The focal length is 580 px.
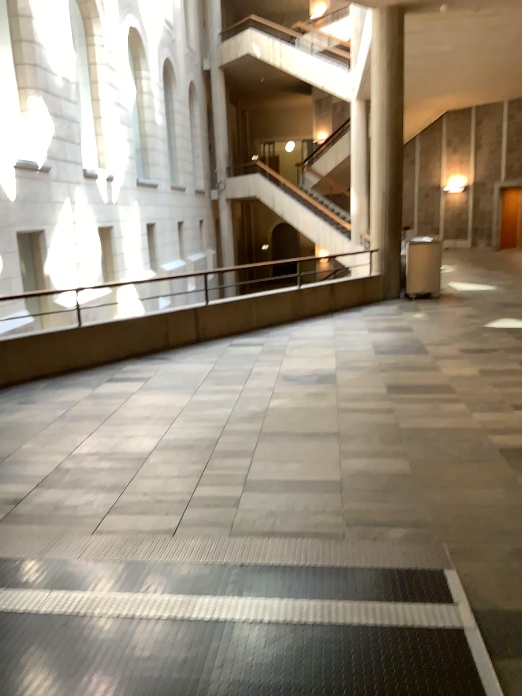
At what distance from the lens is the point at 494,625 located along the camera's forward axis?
2.34m

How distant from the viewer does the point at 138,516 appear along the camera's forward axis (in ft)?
10.8

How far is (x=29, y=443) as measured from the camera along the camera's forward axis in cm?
451

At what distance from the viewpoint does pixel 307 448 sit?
416cm

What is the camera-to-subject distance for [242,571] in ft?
8.96

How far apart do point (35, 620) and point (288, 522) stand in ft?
4.39

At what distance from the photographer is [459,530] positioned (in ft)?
9.84

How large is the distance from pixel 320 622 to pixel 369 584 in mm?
386

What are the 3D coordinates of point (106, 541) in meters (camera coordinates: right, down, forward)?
(-0.80, 1.05, 3.04)

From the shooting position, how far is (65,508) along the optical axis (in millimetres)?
3414

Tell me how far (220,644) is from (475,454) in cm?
237

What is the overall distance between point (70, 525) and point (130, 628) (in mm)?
1029

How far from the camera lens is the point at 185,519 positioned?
3.24m

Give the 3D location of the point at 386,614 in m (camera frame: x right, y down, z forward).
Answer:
(0.50, 1.09, 2.31)

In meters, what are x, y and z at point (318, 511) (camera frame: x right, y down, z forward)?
(0.33, 0.96, 3.27)

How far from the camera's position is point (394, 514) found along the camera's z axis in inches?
126
